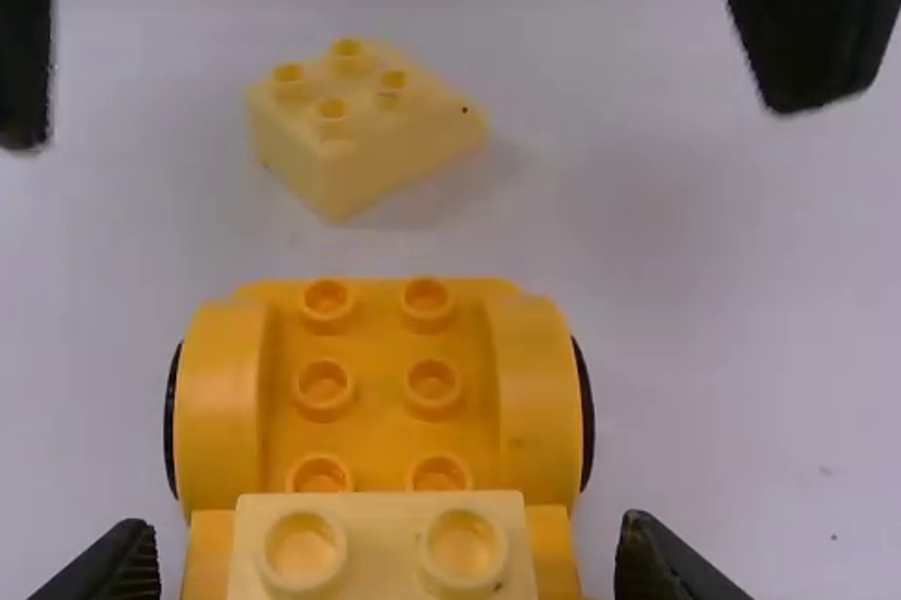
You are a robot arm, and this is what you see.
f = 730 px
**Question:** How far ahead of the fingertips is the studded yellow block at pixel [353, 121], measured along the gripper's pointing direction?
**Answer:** 8.5cm

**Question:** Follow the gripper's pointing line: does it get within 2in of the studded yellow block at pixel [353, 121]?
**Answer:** yes

